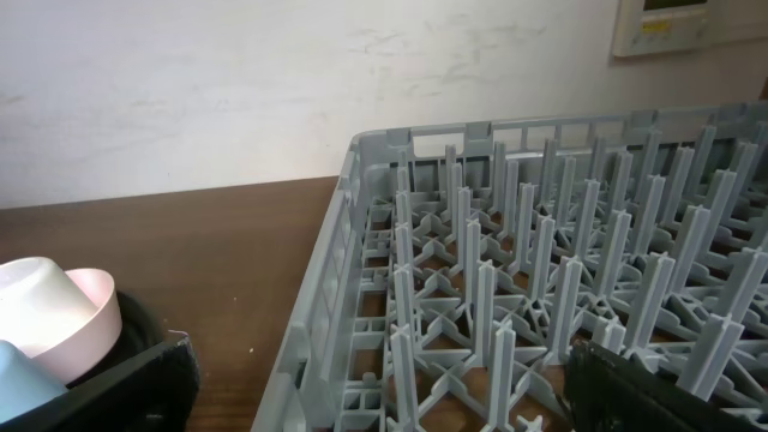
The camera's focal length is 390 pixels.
Is the light blue cup located at (30,388) right of the gripper or left of it? Tell me briefly.

Hmm, left.

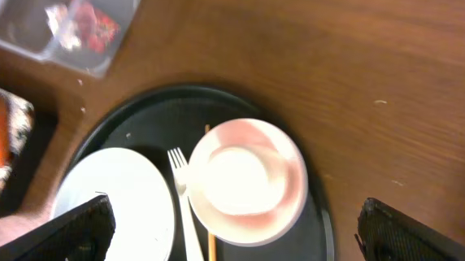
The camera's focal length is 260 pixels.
Is the white fork located at (177,159) right of the gripper or left of it? Tell me briefly.

Hmm, left.

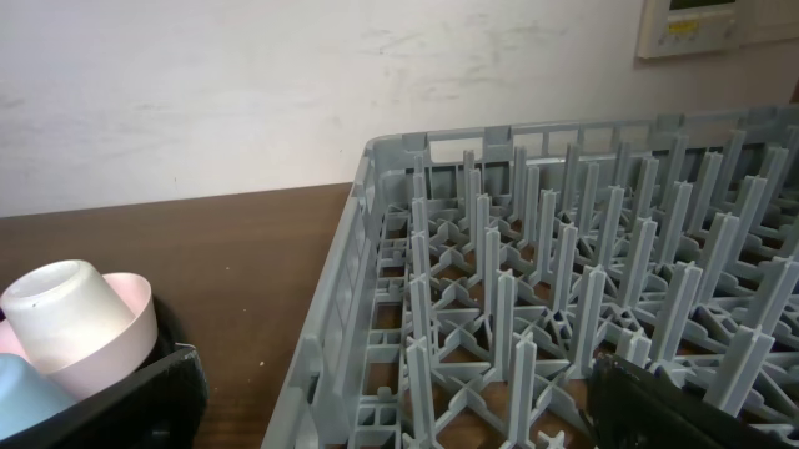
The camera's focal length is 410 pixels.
Is the light blue cup located at (34,399) right of the gripper or left of it? Tell me briefly.

Hmm, left.

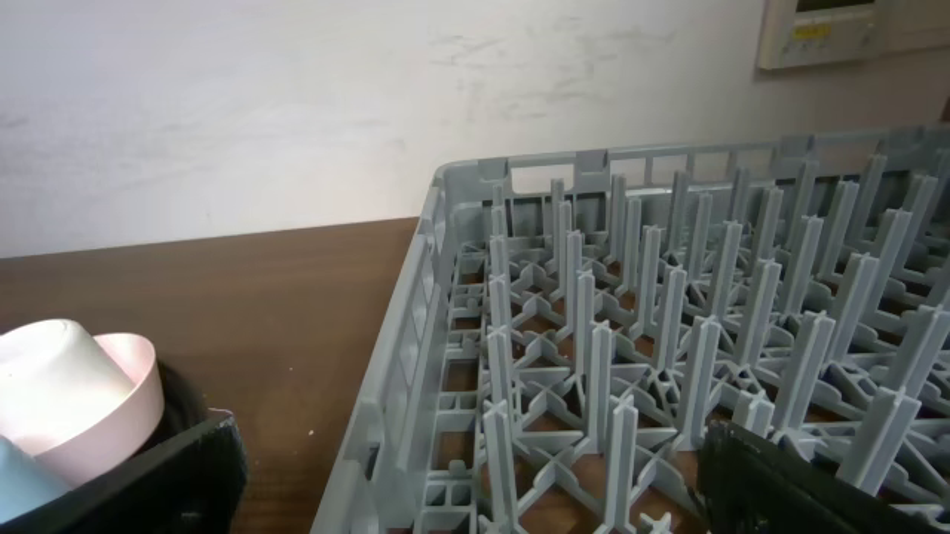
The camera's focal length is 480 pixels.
Is the pinkish bowl located at (100,447) right of the gripper or left of it? Tell me briefly.

Hmm, left.

